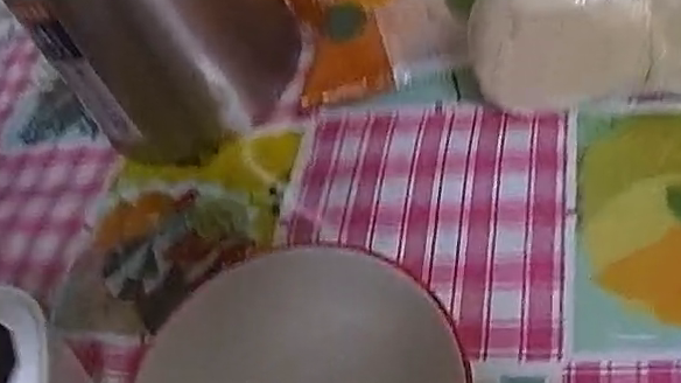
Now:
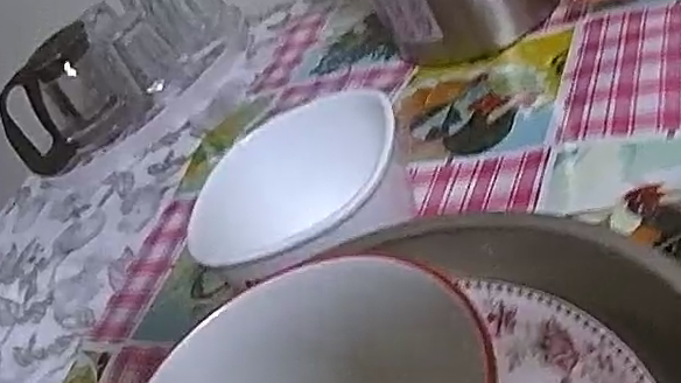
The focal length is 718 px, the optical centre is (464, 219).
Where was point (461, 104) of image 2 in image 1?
[159, 244]
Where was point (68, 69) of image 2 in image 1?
out of view
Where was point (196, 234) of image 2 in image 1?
out of view
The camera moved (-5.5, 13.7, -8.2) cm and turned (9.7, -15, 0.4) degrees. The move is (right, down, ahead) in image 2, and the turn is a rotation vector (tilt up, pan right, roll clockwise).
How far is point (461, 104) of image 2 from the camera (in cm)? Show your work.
In image 1: (159, 244)
Lens distortion: too large to triangulate
Depth ~ 42.0 cm
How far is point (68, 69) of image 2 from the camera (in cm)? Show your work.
In image 1: out of view, so can't triangulate
Depth ~ 60.4 cm
